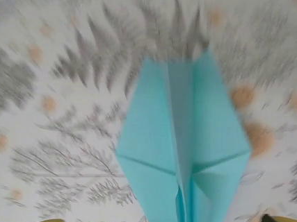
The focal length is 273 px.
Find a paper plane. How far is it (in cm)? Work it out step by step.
Location: (184, 161)
Endpoints: (134, 192), (248, 143)
Apparent size = sqrt((248 - 134)^2 + (192 - 143)^2) = 124 px
Real size ≈ 10.7 cm
Depth = focal length * real size / apparent size = 273 * 10.7 / 124 = 23.6 cm
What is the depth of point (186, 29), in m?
0.26
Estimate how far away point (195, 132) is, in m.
0.23
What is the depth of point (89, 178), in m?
0.25
